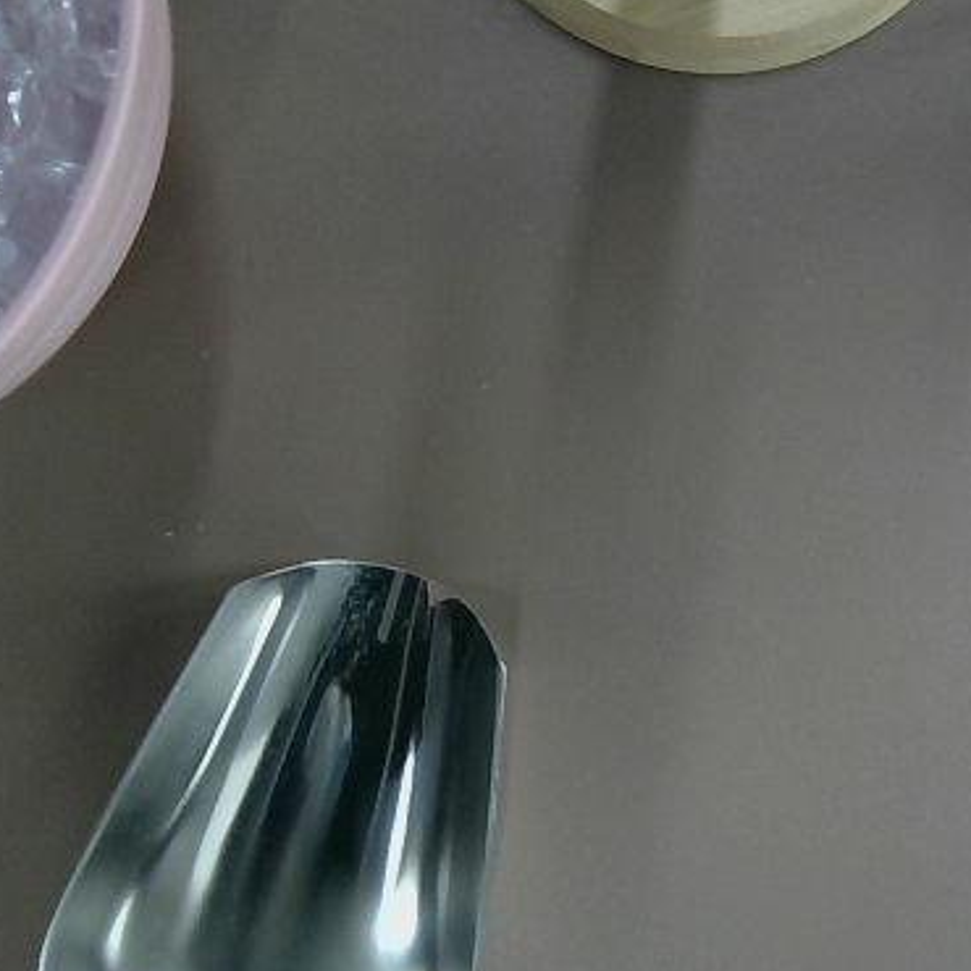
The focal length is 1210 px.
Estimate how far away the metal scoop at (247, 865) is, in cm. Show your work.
True span ≈ 9.2 cm
Endpoints: (90, 846), (481, 894)
Span in pixels = √((481 − 90)² + (894 − 846)²) = 394 px
Distance = focal length × true span ÷ span in pixels = 1210 × 9.2 ÷ 394 = 28.3 cm
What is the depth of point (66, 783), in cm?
31.1
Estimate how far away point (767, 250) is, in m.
0.316
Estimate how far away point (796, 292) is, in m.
0.317
